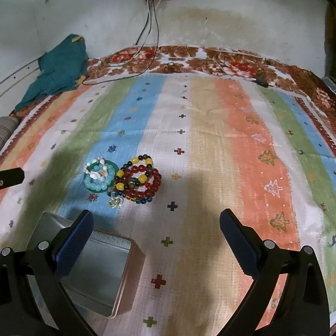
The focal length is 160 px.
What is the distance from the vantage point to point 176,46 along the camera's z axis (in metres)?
0.719

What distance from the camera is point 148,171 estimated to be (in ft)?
0.860

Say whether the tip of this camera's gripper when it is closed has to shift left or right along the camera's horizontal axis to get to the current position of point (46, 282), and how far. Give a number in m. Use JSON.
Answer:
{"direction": "left", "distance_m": 0.041}

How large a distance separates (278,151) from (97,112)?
50.6cm

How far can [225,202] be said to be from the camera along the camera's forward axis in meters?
0.238

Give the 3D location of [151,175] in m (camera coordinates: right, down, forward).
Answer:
(-0.028, 0.013, 0.274)

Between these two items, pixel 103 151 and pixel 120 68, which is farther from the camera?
pixel 120 68

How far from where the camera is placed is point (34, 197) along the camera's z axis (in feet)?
0.797

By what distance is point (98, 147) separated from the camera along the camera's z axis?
33.4cm

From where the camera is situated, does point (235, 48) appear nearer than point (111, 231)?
No

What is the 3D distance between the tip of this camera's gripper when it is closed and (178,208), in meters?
0.111

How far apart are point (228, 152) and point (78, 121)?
16.44 inches

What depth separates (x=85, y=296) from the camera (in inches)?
5.62

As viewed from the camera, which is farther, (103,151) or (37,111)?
(37,111)

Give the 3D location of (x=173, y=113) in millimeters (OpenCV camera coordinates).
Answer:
(13, -142, 395)

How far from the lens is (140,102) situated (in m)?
0.451

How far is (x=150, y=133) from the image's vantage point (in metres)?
0.347

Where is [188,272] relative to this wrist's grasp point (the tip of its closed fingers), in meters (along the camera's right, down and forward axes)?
(0.034, 0.096, 0.042)

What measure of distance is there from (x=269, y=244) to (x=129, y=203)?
0.217 meters

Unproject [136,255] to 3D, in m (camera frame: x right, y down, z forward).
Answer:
(-0.033, 0.095, 0.151)

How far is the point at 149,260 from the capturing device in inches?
7.29

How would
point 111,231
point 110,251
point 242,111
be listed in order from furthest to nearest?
point 242,111
point 111,231
point 110,251

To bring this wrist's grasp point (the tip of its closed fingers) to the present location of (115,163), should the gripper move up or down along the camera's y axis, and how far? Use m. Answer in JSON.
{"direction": "up", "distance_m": 0.046}

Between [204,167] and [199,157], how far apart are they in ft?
0.080

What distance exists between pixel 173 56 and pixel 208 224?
84.7 centimetres

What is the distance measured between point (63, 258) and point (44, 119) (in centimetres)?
63.2

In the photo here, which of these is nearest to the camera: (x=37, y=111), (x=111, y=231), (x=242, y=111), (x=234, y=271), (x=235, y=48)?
(x=234, y=271)
